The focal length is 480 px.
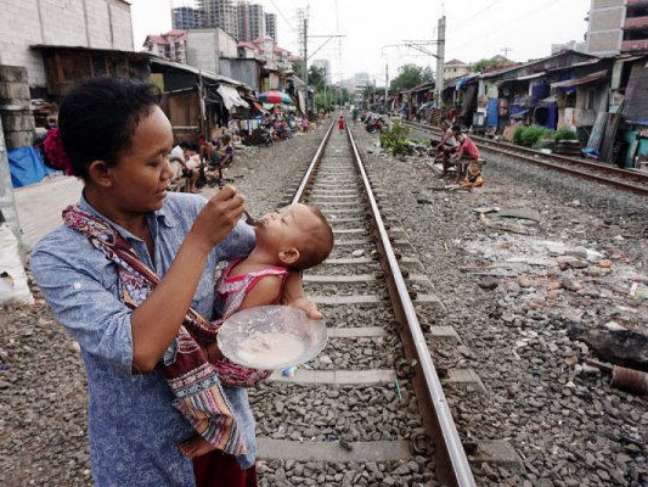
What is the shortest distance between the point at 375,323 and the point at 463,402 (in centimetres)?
117

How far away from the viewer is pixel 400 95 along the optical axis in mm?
71074

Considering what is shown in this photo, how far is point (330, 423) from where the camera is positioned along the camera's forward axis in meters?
2.81

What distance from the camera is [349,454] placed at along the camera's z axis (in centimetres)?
256

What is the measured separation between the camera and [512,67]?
29506 millimetres

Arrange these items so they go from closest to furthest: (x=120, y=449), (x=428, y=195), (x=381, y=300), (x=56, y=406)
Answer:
(x=120, y=449) < (x=56, y=406) < (x=381, y=300) < (x=428, y=195)

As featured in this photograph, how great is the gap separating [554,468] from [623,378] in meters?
1.05

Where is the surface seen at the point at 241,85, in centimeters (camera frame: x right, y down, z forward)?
(-395, -751, 2286)

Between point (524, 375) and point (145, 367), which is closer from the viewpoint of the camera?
point (145, 367)

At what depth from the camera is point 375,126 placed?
34.5 metres

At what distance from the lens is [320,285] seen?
4.82 meters

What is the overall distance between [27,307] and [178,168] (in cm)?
571

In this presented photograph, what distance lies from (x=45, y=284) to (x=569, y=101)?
25274mm

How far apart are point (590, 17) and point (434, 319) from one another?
67031 millimetres

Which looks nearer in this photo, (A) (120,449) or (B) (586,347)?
(A) (120,449)

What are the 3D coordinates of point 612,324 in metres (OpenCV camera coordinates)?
(2.45, 0.69, 4.15)

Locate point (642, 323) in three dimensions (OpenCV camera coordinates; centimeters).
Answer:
(276, 69, 423)

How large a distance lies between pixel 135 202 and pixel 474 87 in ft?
122

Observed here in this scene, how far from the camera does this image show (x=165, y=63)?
16.5m

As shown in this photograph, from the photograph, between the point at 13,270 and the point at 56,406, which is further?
the point at 13,270

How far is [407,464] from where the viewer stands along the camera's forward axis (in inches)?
97.1

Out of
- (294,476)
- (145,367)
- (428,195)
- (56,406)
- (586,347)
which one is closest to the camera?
(145,367)

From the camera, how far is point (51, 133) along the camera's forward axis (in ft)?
4.02
